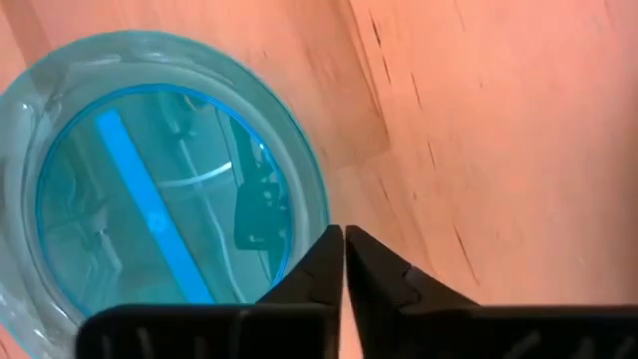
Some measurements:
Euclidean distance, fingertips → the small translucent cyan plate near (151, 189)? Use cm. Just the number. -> 9.3
